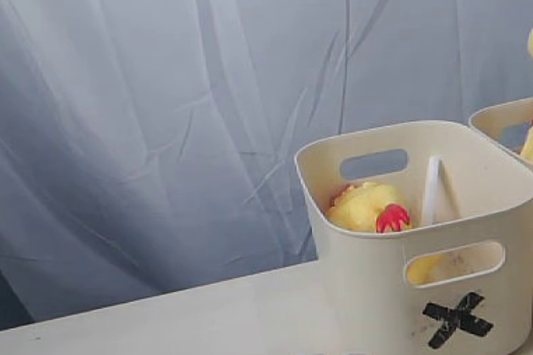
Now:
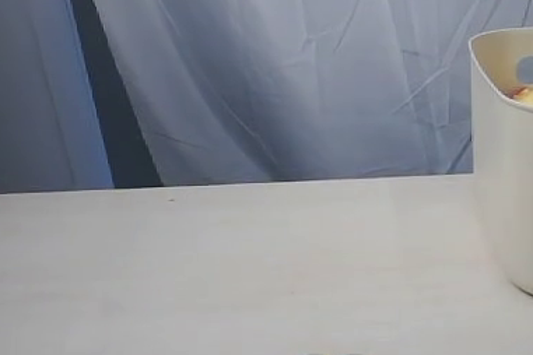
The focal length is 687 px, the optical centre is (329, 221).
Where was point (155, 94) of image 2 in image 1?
[2, 220]
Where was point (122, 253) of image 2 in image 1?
out of view
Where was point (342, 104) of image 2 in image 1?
[192, 205]
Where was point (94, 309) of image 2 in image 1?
out of view
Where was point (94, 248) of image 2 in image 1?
out of view
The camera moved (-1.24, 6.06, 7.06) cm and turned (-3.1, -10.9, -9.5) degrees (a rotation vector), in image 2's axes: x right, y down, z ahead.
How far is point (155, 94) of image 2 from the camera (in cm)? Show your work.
Same point in image 1: (2, 220)
Lens distortion: small
Without the rotation = (2, 220) rotated by (3.1, 10.9, 9.5) degrees = (157, 144)
Parallax in y = 144 - 94 = 50 px
Pixels from centre = 144 - 221 = -77 px
Depth = (focal length * move down - pixels from centre * move ahead) / parallax = (687 * 6.06 - (-77) * 7.06) / 50 = (4163.22 - (-543.62)) / 50 = 4706.84 / 50 = 94.1 cm
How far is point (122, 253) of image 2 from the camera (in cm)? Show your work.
Same point in image 1: out of view, so can't triangulate
Depth by eye: about 59.2 cm
